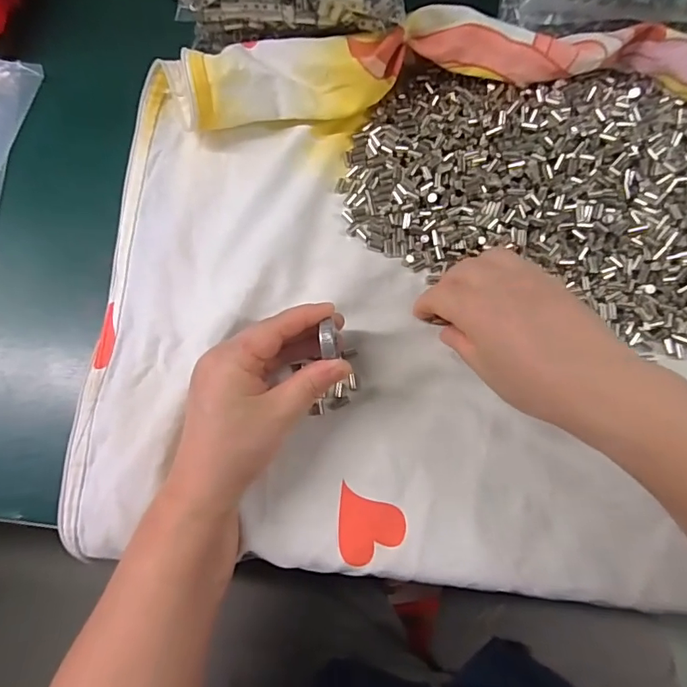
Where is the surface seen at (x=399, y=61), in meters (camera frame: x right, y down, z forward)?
(0.039, -0.209, 0.361)

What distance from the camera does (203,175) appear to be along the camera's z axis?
1.172ft

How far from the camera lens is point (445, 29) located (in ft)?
1.146

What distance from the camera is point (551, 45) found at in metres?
0.353

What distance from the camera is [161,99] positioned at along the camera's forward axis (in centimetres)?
37.1

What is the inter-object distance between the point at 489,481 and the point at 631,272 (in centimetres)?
17.4

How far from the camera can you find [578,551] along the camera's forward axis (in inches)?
12.71

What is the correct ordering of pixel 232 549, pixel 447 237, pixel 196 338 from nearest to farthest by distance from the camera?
1. pixel 232 549
2. pixel 196 338
3. pixel 447 237

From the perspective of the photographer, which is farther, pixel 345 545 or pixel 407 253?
pixel 407 253

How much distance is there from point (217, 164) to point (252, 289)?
0.110 meters

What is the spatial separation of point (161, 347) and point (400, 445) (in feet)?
0.564

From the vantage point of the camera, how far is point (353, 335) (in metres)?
0.341

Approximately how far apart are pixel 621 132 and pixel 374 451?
275 millimetres

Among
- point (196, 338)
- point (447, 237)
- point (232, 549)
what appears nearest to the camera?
point (232, 549)

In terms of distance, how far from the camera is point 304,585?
0.424 m

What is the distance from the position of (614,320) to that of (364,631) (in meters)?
0.321

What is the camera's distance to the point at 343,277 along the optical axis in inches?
13.90

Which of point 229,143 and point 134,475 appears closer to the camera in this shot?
point 134,475

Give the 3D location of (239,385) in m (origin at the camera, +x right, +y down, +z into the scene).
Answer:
(-0.059, 0.023, 0.265)

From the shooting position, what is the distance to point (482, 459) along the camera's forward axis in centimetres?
32.9

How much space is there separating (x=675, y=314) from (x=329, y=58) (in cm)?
29.8

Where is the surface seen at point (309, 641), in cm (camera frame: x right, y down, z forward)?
(-3.1, 24.4, 41.2)

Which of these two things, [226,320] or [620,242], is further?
[620,242]
